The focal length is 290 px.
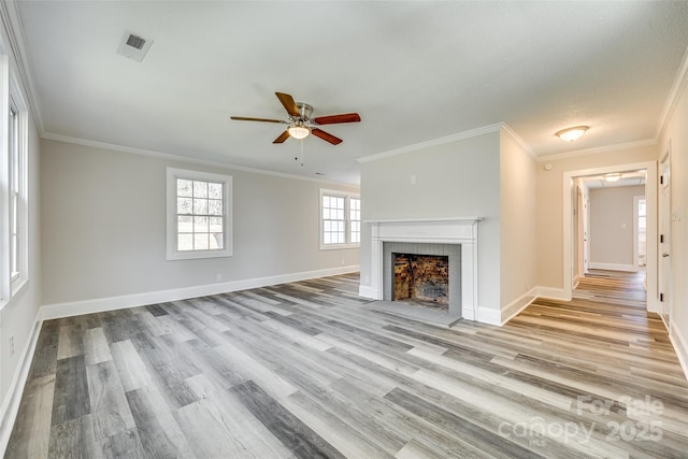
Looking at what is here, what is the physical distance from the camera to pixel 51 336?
3.37 metres

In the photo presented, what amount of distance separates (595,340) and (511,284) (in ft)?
3.48

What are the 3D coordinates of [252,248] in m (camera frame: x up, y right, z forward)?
(-0.40, -1.92, 6.16)

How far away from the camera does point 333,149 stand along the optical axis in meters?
4.79

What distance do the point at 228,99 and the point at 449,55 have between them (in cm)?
211

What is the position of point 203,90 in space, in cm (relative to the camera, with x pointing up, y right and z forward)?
(132, -134, 281)

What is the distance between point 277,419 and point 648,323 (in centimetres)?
469

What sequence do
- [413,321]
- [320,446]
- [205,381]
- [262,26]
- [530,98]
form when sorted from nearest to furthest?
[320,446]
[262,26]
[205,381]
[530,98]
[413,321]

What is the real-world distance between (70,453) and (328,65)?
9.87 ft

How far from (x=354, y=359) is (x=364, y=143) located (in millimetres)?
3052

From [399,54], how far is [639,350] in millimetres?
3584

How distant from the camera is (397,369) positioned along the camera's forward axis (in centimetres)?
253

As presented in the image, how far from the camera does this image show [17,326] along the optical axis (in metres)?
2.38

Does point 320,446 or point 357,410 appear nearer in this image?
point 320,446

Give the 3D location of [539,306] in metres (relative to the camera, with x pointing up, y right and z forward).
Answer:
(-1.19, 3.01, 4.54)

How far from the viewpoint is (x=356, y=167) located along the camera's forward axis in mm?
6059

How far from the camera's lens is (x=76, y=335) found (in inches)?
134

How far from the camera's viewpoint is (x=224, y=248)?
577 centimetres

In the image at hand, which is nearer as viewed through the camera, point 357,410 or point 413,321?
point 357,410

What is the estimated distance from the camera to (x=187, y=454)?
5.23 feet

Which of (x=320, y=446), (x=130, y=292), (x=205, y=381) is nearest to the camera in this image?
(x=320, y=446)

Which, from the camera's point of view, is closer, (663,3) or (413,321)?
(663,3)

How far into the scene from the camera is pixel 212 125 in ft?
12.1
